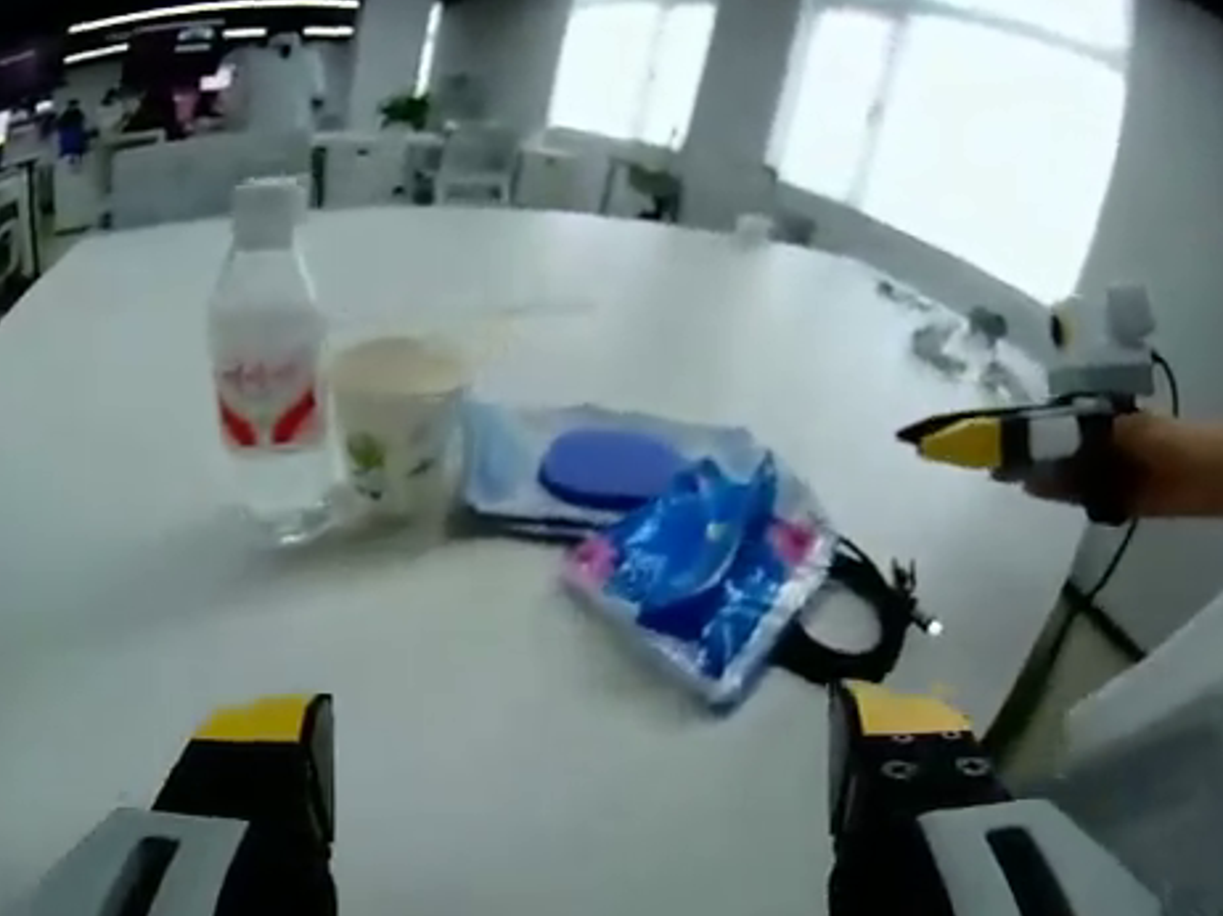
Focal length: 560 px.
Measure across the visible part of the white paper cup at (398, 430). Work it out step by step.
Physical span ≈ 9.9 cm
Edge pixels: (398, 337), (398, 517)
Apparent span = 517 − 337 = 180 px
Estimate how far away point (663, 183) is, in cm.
275.1
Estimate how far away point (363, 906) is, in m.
0.136
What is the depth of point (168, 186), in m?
0.807
